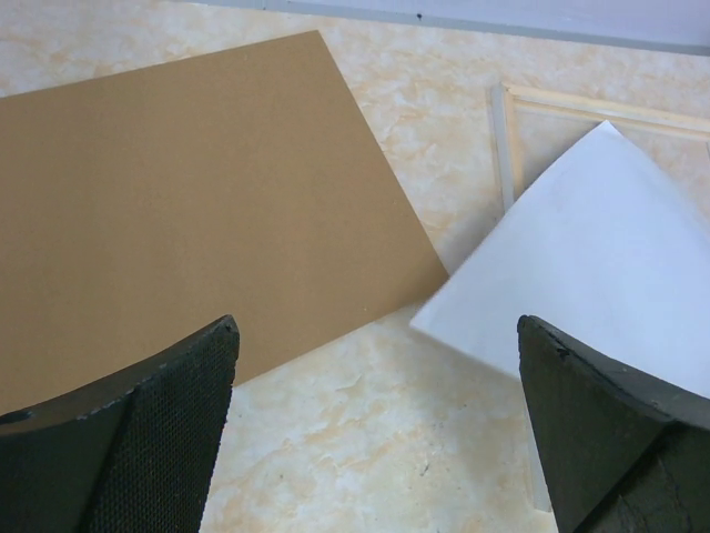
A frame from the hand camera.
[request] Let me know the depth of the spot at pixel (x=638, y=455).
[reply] 0.077 m
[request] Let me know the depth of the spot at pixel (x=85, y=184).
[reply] 0.411 m
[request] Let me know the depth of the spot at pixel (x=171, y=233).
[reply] 0.415 m
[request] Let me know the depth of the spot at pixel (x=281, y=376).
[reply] 0.403 m
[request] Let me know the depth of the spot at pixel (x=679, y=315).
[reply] 0.496 m
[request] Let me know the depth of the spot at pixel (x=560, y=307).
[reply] 0.453 m
